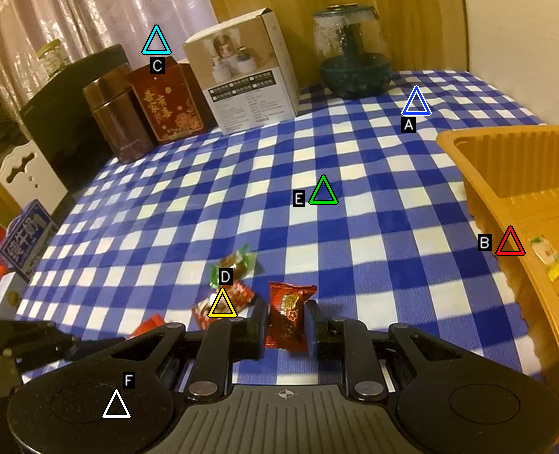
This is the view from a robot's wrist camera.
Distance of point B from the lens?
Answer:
In this image, the depth of point B is roughly 11.6 cm.
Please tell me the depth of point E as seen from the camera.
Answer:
The distance from the camera to point E comes out to 29.2 cm.
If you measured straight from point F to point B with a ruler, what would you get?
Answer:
Between point F and point B, the distance is 17.9 cm.
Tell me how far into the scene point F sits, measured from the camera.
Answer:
Along the camera's viewing axis, point F is 4.5 cm out.
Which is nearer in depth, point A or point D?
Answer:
In this photo, of point A and point D, the one closer to the camera is point D.
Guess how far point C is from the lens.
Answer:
From the viewpoint of this photo, point C is 110.4 cm away.
